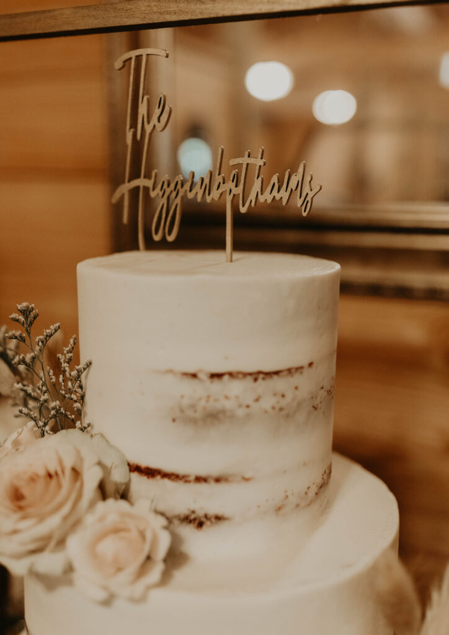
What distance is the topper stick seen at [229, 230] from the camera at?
Around 53.2 cm.
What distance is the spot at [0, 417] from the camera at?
Around 59.3 cm.
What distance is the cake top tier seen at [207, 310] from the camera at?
Around 47.6 cm.
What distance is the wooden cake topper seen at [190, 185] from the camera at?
Around 53.2 cm.
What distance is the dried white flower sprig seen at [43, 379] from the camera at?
Around 52.9 cm.
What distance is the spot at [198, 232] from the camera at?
Around 77.9 cm.
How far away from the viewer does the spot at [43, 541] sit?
It's 46.4 cm away.
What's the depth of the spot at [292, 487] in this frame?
50.9 cm.
